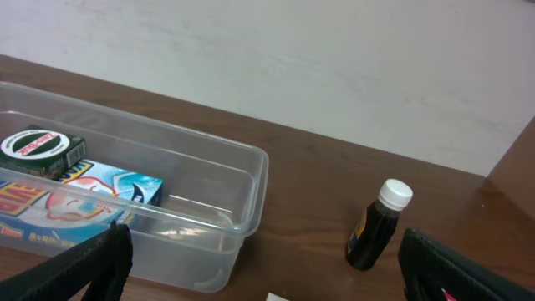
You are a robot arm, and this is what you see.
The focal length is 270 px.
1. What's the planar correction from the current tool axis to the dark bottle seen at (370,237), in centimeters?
11.5cm to the right; 14.0cm down.
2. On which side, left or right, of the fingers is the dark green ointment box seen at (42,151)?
Left.
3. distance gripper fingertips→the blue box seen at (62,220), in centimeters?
About 19.5cm.
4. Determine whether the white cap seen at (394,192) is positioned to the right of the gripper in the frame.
Yep.
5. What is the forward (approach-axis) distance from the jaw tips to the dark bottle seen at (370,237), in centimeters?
About 16.0cm.
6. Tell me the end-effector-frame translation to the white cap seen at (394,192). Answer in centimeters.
13.3cm to the right; 8.5cm down; 16.3cm forward.
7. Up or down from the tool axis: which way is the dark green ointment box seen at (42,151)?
Down.
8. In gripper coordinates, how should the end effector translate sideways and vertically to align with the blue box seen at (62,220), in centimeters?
15.8cm to the left; 6.6cm down.
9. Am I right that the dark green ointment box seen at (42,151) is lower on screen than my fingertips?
Nope.
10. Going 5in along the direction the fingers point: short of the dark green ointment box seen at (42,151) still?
Yep.
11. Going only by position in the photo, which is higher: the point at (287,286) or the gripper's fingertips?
The gripper's fingertips.
